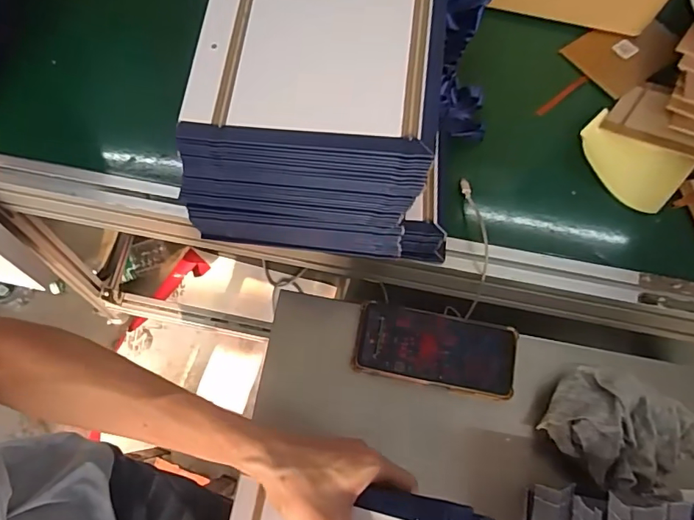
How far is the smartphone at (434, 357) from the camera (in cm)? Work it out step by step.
Edges: (356, 333), (514, 365)
True size parallel to the image plane ≈ 17.5 cm
Size in the image = sqrt((514 - 356)^2 + (365 - 333)^2) = 161 px
Focal length ≈ 490 px
Depth = focal length * true size / size in the image = 490 * 17.5 / 161 = 53.3 cm
